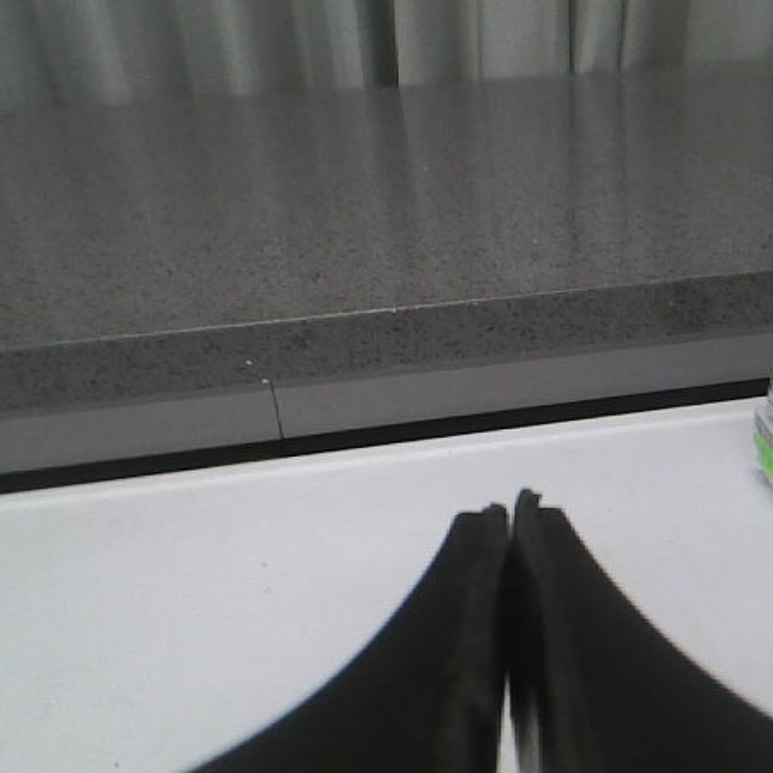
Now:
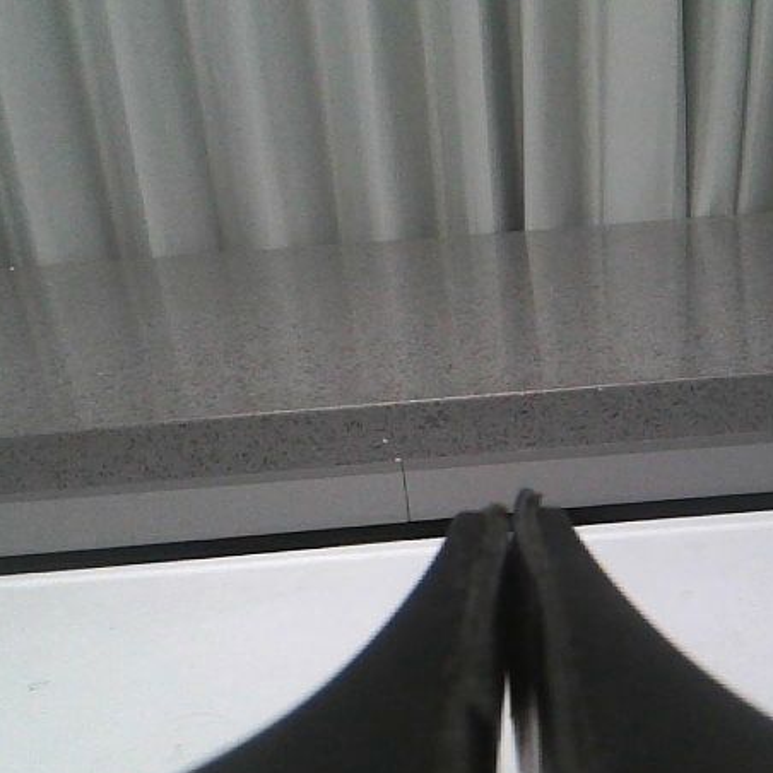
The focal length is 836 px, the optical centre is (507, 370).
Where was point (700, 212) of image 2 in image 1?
[583, 67]
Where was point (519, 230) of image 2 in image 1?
[391, 84]
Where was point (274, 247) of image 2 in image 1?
[115, 101]
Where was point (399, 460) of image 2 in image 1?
[266, 381]
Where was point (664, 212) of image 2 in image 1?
[546, 66]
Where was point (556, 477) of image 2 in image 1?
[433, 389]
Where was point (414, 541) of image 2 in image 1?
[290, 458]
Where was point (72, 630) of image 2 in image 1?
out of view
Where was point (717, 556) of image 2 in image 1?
[590, 464]
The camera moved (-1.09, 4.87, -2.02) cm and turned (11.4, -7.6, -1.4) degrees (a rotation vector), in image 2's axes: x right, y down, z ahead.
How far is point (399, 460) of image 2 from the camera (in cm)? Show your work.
Same point in image 1: (266, 381)
Lens distortion: small
Corrected for the turn = (266, 381) rotated by (-11.4, 7.6, 1.4) degrees = (377, 543)
Disparity in y = 543 − 460 = 83 px
Pixels from centre = 543 − 370 = 173 px
Depth = (focal length × move down − pixels from centre × move ahead) / disparity = (836 × 4.87 − 173 × (-2.02)) / 83 = (4071.32 − (-349.46)) / 83 = 4420.78 / 83 = 53.3 cm
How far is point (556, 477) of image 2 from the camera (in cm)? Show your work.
Same point in image 1: (433, 389)
Lens distortion: small
Corrected for the turn = (433, 389) rotated by (-11.4, 7.6, 1.4) degrees = (541, 558)
Disparity in y = 558 − 477 = 81 px
Pixels from centre = 558 − 370 = 188 px
Depth = (focal length × move down − pixels from centre × move ahead) / disparity = (836 × 4.87 − 188 × (-2.02)) / 81 = (4071.32 − (-379.76)) / 81 = 4451.08 / 81 = 55.0 cm
